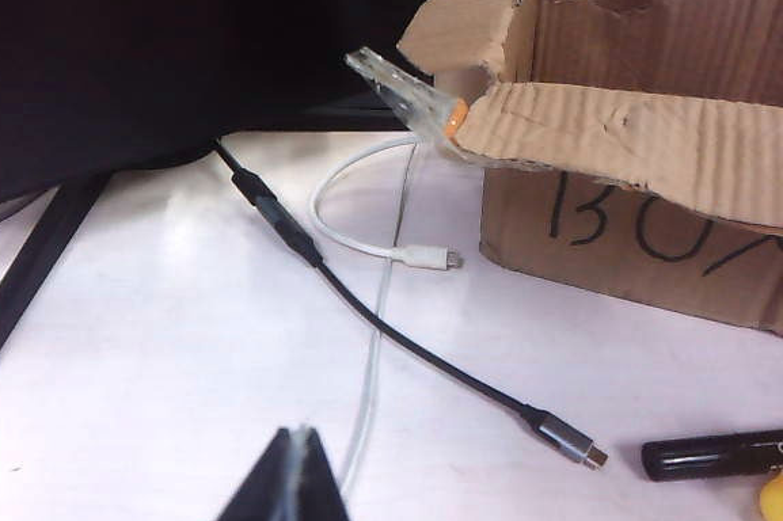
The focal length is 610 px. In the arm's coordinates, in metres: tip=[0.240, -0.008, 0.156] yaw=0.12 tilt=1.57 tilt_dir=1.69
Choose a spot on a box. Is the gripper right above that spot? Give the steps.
Box: pixel (634, 145)
Going straight down, the gripper lands: below the picture
Error right in the picture: about 0.112 m
Error up in the picture: about 0.152 m
Picture right, in the arm's axes = (cos(yaw), sin(yaw)) = (cos(0.12), sin(0.12)) = (0.993, 0.120)
Picture up, in the arm's axes = (-sin(yaw), cos(yaw)) = (-0.120, 0.993)
Move = error right * picture right + error up * picture up = 0.112 * (0.993, 0.120) + 0.152 * (-0.120, 0.993) = (0.093, 0.164) m
Goal = tip + move = (0.240, -0.008) + (0.093, 0.164) = (0.333, 0.156) m
Length of the move = sqrt(0.093^2 + 0.164^2) = 0.189 m
Lined up (within 0.02 m)? 0.189 >= 0.02, so no
